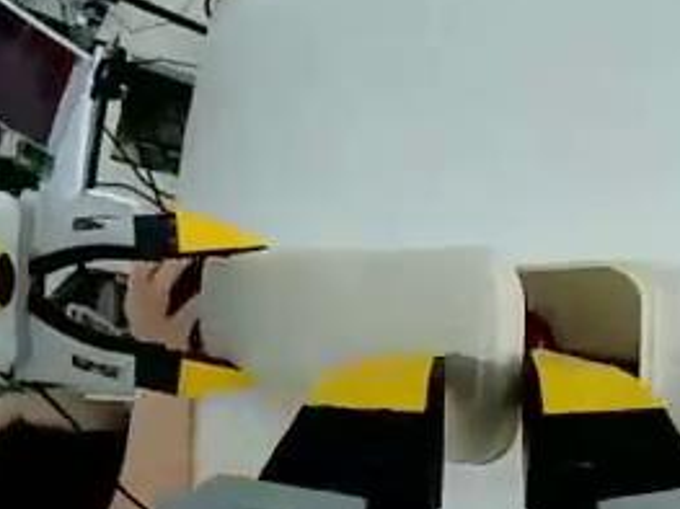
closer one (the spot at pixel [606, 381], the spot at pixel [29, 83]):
The spot at pixel [606, 381]
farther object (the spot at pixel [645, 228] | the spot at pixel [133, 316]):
The spot at pixel [133, 316]
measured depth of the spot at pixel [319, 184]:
34.1 cm
